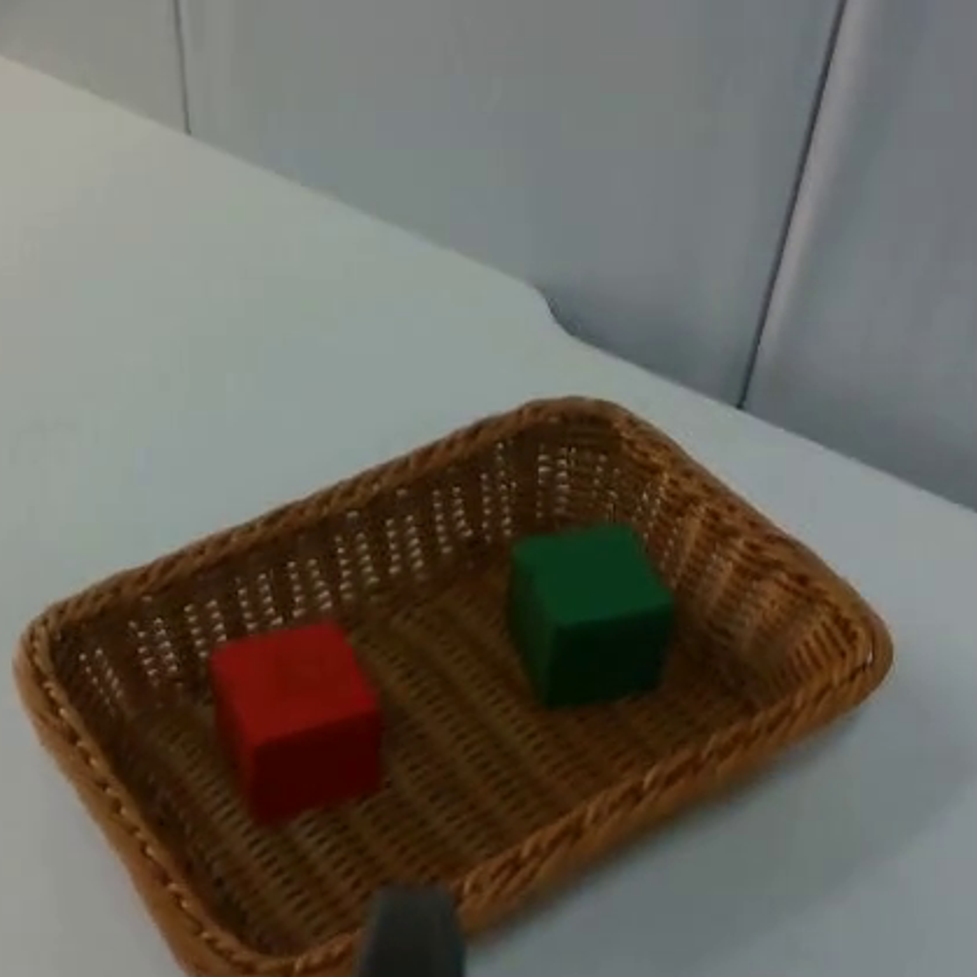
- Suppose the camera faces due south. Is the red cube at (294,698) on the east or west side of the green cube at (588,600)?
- East
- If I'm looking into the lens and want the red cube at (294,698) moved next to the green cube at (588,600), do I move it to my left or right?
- Left
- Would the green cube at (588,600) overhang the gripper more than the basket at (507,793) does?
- No
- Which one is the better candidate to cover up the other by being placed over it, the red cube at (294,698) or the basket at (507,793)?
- The basket
